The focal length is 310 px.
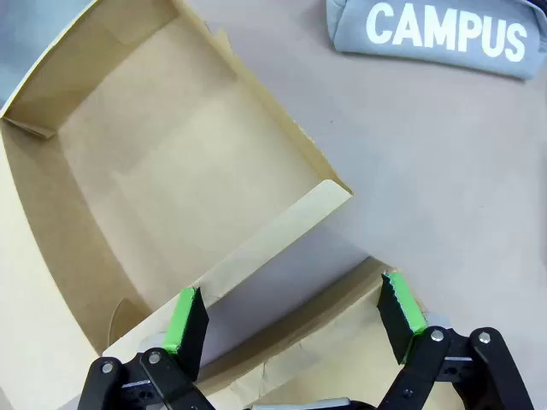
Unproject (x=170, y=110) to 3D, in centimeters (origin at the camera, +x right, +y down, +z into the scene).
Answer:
(-9.1, -8.7, 25.4)

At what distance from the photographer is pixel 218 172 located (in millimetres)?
246

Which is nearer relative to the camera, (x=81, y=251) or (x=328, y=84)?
(x=81, y=251)

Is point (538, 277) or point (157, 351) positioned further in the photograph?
point (538, 277)

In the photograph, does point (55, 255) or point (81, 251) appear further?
point (81, 251)

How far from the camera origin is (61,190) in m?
0.23

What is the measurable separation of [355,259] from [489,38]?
0.23 metres

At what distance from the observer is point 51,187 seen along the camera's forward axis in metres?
0.22

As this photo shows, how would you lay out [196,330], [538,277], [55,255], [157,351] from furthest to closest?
[538,277] → [55,255] → [196,330] → [157,351]

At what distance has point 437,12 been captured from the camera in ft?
0.63

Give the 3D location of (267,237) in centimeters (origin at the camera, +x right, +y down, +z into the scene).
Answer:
(-0.3, 1.3, 14.7)

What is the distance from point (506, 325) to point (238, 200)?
0.26m

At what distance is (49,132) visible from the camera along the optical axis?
25.6 cm

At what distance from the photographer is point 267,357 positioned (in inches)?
6.08

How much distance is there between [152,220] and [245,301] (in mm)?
104

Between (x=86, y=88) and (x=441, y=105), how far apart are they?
33.5 centimetres

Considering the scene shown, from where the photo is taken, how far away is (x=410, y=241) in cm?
22.6

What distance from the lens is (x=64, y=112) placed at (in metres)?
0.26

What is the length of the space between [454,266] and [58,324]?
0.30 metres

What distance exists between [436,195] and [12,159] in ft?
1.14

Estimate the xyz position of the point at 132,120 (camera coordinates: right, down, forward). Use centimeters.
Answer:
(-13.0, -8.2, 25.8)

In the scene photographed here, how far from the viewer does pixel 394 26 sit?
0.20m

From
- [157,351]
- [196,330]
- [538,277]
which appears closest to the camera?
[157,351]
